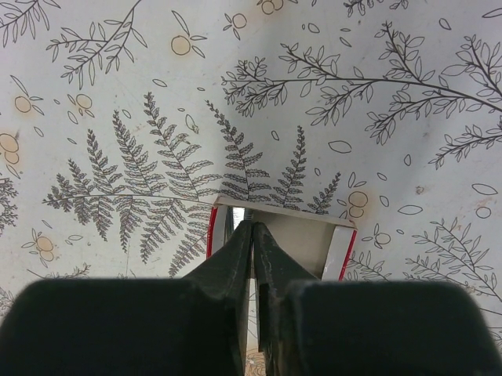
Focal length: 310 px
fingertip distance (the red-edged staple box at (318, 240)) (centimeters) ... 3.3
